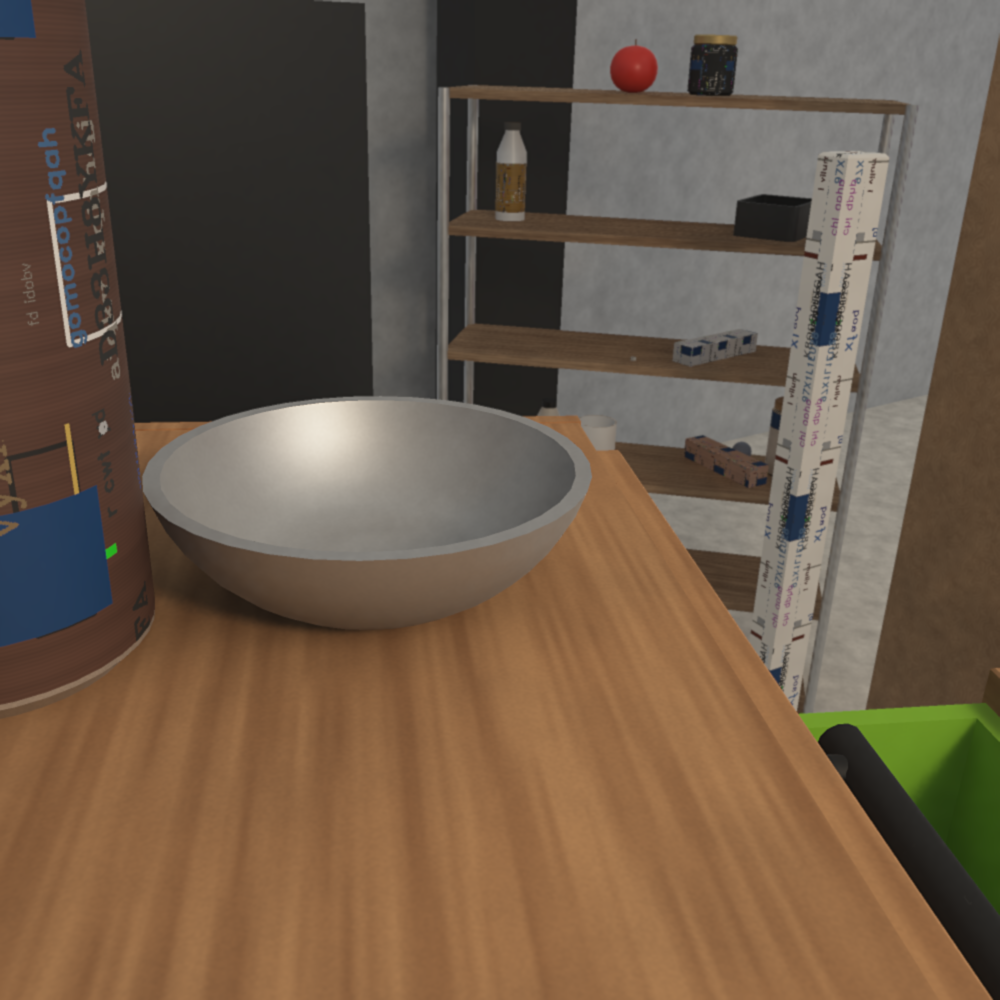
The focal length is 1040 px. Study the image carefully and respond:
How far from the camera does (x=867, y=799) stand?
21.1 cm

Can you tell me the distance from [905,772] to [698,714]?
22.0 cm

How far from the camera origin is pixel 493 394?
2.59 metres

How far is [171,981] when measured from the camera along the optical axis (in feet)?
0.38

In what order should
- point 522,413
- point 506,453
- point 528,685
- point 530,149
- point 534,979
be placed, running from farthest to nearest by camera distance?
point 522,413
point 530,149
point 506,453
point 528,685
point 534,979

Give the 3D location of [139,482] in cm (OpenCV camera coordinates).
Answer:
(-6.0, -0.3, 17.2)

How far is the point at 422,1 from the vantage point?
2.46m

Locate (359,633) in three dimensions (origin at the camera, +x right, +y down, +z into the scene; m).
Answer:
(-0.025, 0.024, 0.187)

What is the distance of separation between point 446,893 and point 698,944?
0.03 meters

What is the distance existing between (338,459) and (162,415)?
775mm

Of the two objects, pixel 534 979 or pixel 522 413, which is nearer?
pixel 534 979

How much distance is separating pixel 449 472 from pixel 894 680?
1275 millimetres

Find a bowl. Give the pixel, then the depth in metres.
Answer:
[367, 504], 0.226 metres

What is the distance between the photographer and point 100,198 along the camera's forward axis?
15.1 centimetres

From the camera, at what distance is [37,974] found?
116 millimetres

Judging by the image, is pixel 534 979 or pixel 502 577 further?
pixel 502 577

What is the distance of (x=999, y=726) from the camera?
34.1 cm

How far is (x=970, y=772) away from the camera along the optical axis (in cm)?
35.0
